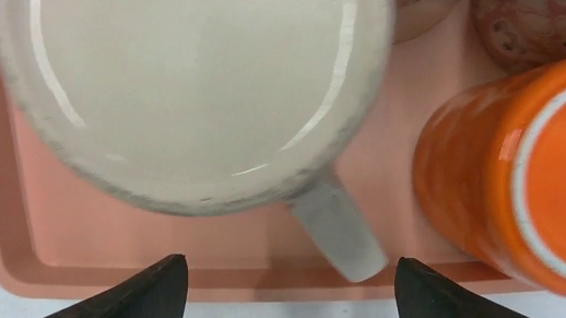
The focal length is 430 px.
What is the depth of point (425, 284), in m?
0.118
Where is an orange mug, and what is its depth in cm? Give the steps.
Pixel: (553, 173)
Edge pixels: (532, 70), (532, 282)
Size in the image = 282 - 70 = 212 px
True size ≈ 7.1 cm
Depth = focal length * true size / size in the image = 430 * 7.1 / 212 = 14.4 cm
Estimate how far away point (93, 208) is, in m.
0.228
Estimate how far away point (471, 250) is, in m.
0.176
